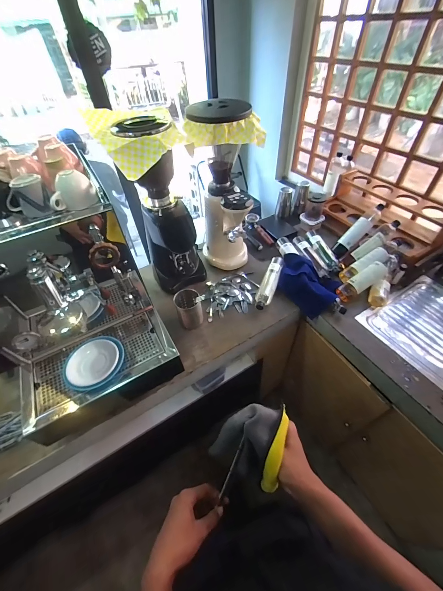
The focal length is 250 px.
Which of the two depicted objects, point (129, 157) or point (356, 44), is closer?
point (129, 157)

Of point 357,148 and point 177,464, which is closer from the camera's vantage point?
point 357,148

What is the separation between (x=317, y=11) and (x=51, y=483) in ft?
7.527

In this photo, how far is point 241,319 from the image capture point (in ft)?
3.174

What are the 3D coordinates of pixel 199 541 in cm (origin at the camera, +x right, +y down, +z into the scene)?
(-3.4, 39.1, 39.3)

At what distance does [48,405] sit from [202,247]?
85.8cm

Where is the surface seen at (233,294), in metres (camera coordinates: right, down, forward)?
(0.050, -0.003, 1.038)

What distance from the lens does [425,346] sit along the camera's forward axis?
2.909 ft

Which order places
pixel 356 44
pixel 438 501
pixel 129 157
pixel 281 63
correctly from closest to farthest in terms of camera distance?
pixel 129 157, pixel 438 501, pixel 356 44, pixel 281 63

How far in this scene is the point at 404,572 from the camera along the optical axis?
34.1 centimetres

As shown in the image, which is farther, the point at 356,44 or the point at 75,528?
the point at 75,528

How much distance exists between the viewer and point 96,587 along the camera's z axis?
1.062 metres

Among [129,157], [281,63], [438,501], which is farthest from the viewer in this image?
[281,63]

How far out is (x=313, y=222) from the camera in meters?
1.270

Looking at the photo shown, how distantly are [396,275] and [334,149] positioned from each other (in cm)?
75.9

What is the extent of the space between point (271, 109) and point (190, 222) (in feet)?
3.806

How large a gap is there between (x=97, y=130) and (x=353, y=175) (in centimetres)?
123.9

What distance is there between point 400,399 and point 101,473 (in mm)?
1705

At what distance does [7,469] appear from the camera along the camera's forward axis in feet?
2.237

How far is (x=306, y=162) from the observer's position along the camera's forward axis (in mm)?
1553

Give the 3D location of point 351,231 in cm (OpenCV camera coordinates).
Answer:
(57.7, -28.2, 109.8)

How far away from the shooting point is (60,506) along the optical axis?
138.2 centimetres

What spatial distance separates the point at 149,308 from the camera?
82.0cm
